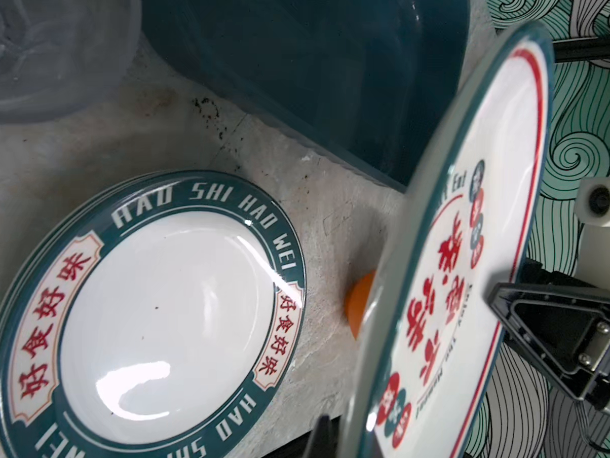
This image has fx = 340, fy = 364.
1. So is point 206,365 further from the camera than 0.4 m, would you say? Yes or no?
No.
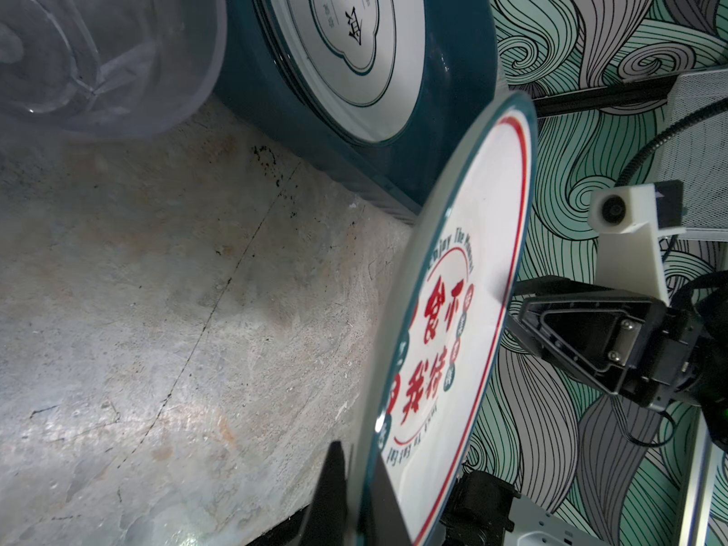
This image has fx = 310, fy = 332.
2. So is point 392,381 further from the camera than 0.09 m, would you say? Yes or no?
No.
